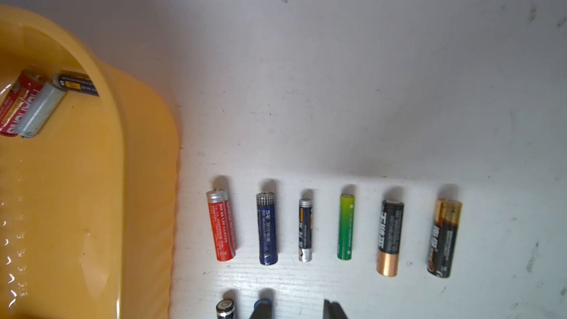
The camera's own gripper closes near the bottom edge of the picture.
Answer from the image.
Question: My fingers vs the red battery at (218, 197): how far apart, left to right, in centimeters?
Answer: The off-center distance of the red battery at (218, 197) from the gripper centerline is 5.3 centimeters left.

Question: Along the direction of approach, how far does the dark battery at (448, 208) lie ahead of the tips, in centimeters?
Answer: Ignoring sideways offset, the dark battery at (448, 208) is ahead of the fingertips along the gripper's axis by 6.2 centimeters.

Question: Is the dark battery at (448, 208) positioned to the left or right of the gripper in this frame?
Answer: Aligning the TCP with the dark battery at (448, 208) requires a shift to the right.

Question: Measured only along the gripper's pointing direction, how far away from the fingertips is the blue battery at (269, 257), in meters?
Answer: Looking down the gripper's axis, the fingertips are behind the blue battery at (269, 257) by 0.057 meters.

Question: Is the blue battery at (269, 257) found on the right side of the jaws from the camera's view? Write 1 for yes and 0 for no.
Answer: 0

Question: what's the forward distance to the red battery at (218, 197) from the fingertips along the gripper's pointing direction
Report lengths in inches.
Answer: In the pointing direction, the distance still to close between the jaws and the red battery at (218, 197) is 2.8 inches.

